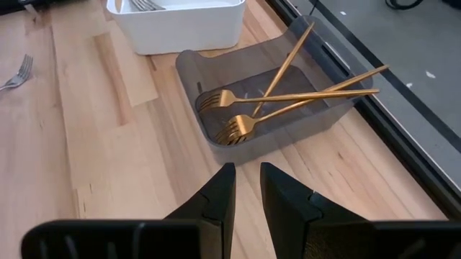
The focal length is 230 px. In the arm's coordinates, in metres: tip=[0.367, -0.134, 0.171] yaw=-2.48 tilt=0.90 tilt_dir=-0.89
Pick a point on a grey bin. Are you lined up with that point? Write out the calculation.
Grey bin: at (239, 71)
Spot straight below the gripper: (241, 229)
Error right in the image ≈ 0.001 m
Error up in the image ≈ 0.210 m
Image right, in the arm's axes = (cos(yaw), sin(yaw)) = (cos(-2.48), sin(-2.48)) = (-0.789, -0.614)
Image up, in the arm's axes = (-sin(yaw), cos(yaw)) = (0.614, -0.789)
Move = error right · image right + error up · image up = 0.001 · (-0.789, -0.614) + 0.210 · (0.614, -0.789) = (0.128, -0.166) m
Goal = tip + move = (0.367, -0.134) + (0.128, -0.166) = (0.495, -0.300) m
Distance to move = √(0.128² + (-0.166)²) = 0.210 m
Lined up (within 0.02 m)? 0.210 ≥ 0.02, so no
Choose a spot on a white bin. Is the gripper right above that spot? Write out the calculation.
White bin: at (197, 25)
Spot straight below the gripper: (241, 229)
Error right in the image ≈ -0.058 m
Error up in the image ≈ 0.262 m
Image right, in the arm's axes = (cos(yaw), sin(yaw)) = (cos(-2.48), sin(-2.48)) = (-0.789, -0.614)
Image up, in the arm's axes = (-sin(yaw), cos(yaw)) = (0.614, -0.789)
Move = error right · image right + error up · image up = -0.058 · (-0.789, -0.614) + 0.262 · (0.614, -0.789) = (0.207, -0.171) m
Goal = tip + move = (0.367, -0.134) + (0.207, -0.171) = (0.574, -0.305) m
Distance to move = √(0.207² + (-0.171)²) = 0.268 m
Lined up (within 0.02 m)? 0.268 ≥ 0.02, so no
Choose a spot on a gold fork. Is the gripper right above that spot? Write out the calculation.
Gold fork: at (234, 134)
Spot straight below the gripper: (241, 229)
Error right in the image ≈ -0.007 m
Error up in the image ≈ 0.103 m
Image right, in the arm's axes = (cos(yaw), sin(yaw)) = (cos(-2.48), sin(-2.48)) = (-0.789, -0.614)
Image up, in the arm's axes = (-sin(yaw), cos(yaw)) = (0.614, -0.789)
Move = error right · image right + error up · image up = -0.007 · (-0.789, -0.614) + 0.103 · (0.614, -0.789) = (0.069, -0.077) m
Goal = tip + move = (0.367, -0.134) + (0.069, -0.077) = (0.436, -0.211) m
Distance to move = √(0.069² + (-0.077)²) = 0.103 m
Lined up (within 0.02 m)? 0.103 ≥ 0.02, so no
